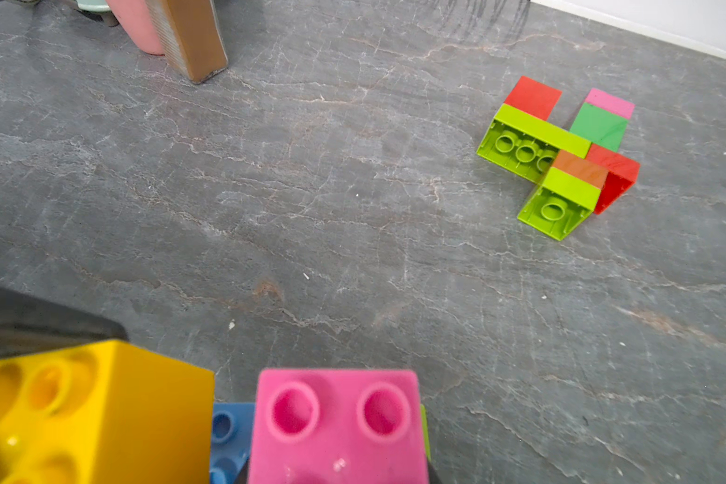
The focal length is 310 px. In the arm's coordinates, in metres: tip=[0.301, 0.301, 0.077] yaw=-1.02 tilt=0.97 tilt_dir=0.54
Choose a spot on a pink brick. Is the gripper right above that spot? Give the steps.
Pink brick: at (336, 457)
Where the gripper would land: (336, 449)
Error right in the picture ≈ -0.001 m
Error up in the picture ≈ -0.002 m
Picture right, in the arm's axes = (cos(yaw), sin(yaw)) = (cos(-1.02), sin(-1.02)) = (0.523, -0.852)
Picture up, in the arm's axes = (-sin(yaw), cos(yaw)) = (0.852, 0.523)
Move = error right × picture right + error up × picture up = -0.001 × (0.523, -0.852) + (-0.002) × (0.852, 0.523) = (-0.002, 0.000) m
Goal = tip + move = (0.301, 0.301) + (-0.002, 0.000) = (0.299, 0.301) m
Distance to move = √((-0.002)² + 0.000²) = 0.002 m
Lined up (within 0.02 m)? 0.002 < 0.02, so yes
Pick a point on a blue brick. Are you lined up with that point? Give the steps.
Blue brick: at (227, 442)
Where the gripper would land: (336, 449)
Error right in the picture ≈ -0.036 m
Error up in the picture ≈ 0.002 m
Picture right, in the arm's axes = (cos(yaw), sin(yaw)) = (cos(-1.02), sin(-1.02)) = (0.523, -0.852)
Picture up, in the arm's axes = (-sin(yaw), cos(yaw)) = (0.852, 0.523)
Move = error right × picture right + error up × picture up = -0.036 × (0.523, -0.852) + 0.002 × (0.852, 0.523) = (-0.017, 0.032) m
Goal = tip + move = (0.301, 0.301) + (-0.017, 0.032) = (0.284, 0.333) m
Distance to move = √((-0.017)² + 0.032²) = 0.036 m
Lined up (within 0.02 m)? 0.036 ≥ 0.02, so no
